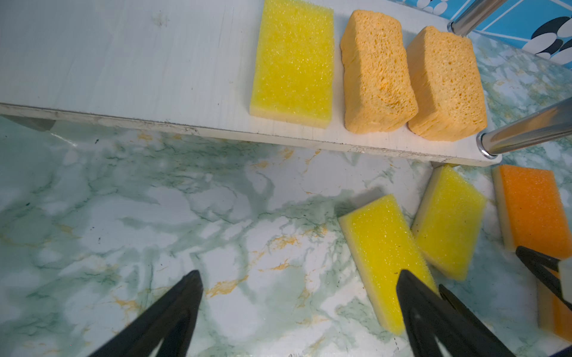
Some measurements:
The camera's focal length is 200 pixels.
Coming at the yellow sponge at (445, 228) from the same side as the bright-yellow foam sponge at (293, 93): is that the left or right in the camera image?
left
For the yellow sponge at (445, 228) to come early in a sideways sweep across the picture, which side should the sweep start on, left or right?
right
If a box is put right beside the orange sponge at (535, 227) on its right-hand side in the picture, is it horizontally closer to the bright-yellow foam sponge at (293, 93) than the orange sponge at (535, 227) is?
no
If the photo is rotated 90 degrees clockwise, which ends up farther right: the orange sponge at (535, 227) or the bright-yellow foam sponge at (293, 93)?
the bright-yellow foam sponge
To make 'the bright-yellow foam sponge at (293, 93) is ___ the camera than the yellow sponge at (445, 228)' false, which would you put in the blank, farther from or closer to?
farther from
